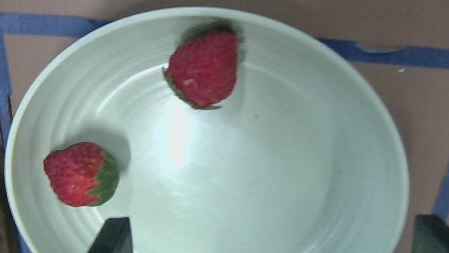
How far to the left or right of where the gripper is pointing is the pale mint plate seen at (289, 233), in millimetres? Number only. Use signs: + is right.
15
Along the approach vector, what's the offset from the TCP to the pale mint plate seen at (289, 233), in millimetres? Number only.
91
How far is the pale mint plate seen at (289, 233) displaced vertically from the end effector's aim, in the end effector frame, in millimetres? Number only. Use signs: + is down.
48
